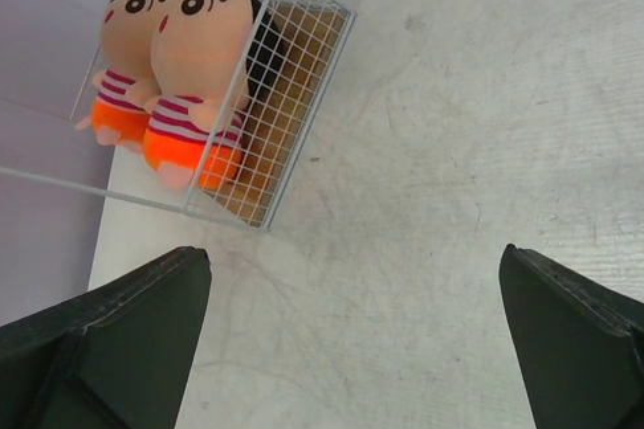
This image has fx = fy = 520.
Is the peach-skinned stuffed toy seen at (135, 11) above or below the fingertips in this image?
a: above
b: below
a
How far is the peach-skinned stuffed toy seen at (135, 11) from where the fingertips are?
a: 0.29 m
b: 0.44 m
b
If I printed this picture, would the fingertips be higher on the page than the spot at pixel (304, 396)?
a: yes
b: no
a
